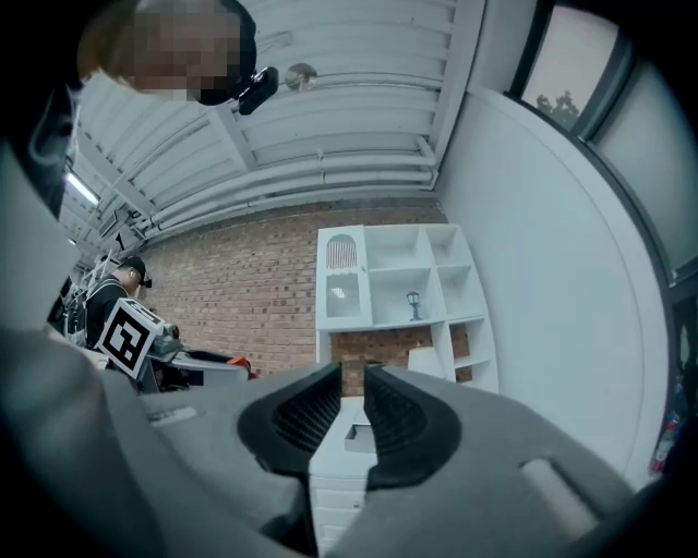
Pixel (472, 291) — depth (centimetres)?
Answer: 93.4
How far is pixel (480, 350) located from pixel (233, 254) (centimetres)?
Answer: 220.2
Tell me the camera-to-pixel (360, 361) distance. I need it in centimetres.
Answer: 105.7
